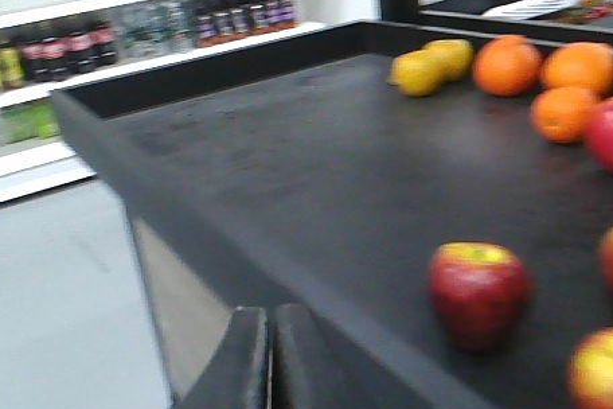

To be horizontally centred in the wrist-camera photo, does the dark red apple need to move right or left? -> left
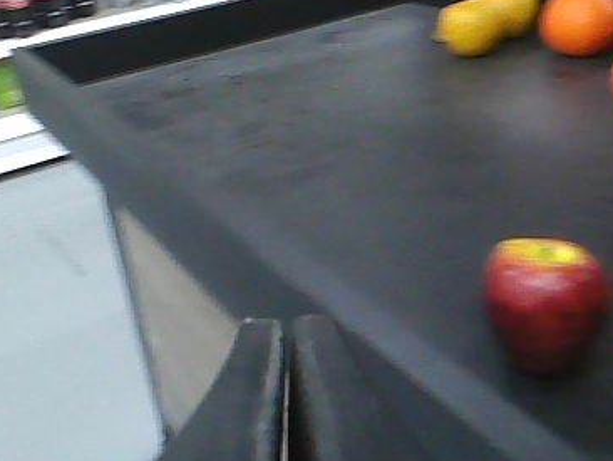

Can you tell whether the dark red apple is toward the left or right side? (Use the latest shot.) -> right
